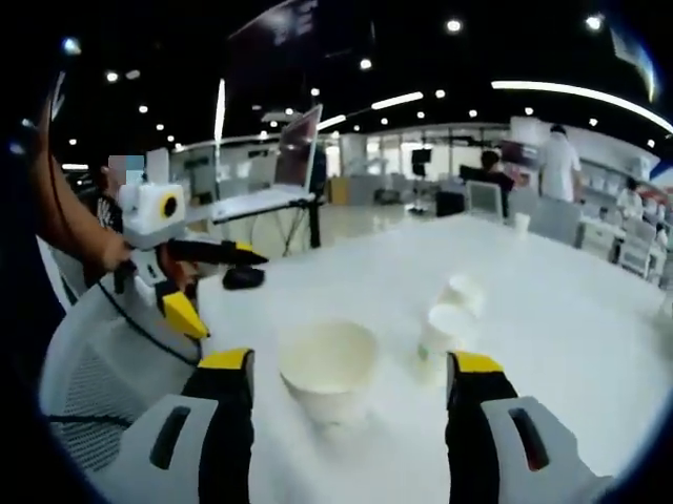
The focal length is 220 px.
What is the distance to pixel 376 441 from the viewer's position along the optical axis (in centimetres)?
15.2

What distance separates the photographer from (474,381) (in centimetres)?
6.8

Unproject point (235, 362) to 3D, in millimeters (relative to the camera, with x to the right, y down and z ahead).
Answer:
(-50, 48, 82)

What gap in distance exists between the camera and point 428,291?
0.403 m

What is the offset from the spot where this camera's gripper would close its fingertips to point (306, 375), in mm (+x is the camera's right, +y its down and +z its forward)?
(-38, 23, 2)

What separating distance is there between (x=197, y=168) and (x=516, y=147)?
23.303 feet

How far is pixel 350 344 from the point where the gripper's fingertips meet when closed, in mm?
33

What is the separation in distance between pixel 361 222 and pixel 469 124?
13.067 feet

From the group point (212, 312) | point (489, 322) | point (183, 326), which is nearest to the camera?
point (183, 326)

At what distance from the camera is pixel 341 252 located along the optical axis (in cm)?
60.4

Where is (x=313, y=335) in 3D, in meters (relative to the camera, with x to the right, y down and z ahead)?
(-0.026, 0.063, 0.166)

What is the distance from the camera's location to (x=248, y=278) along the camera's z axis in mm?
431

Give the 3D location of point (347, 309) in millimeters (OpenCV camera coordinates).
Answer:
(1, 89, 362)

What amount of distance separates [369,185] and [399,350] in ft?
18.094

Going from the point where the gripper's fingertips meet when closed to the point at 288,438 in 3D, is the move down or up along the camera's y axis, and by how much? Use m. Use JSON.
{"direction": "down", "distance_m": 0.119}

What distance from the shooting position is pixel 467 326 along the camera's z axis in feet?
0.613

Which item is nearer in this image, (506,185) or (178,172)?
(506,185)

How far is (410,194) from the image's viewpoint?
216.77 inches

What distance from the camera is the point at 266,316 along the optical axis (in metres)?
0.341

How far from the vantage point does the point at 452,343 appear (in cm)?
18.0

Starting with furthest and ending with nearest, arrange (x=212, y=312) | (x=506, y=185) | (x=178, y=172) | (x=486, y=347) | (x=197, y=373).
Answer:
(x=178, y=172) → (x=506, y=185) → (x=212, y=312) → (x=486, y=347) → (x=197, y=373)

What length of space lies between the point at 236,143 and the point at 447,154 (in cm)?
572.4

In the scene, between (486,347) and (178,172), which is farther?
(178,172)

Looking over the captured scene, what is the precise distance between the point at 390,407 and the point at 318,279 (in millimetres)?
312

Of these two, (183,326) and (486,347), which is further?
(486,347)

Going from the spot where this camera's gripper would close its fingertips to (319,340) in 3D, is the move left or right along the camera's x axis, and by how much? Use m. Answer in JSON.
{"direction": "left", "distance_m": 0.033}

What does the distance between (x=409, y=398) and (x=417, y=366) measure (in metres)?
0.041
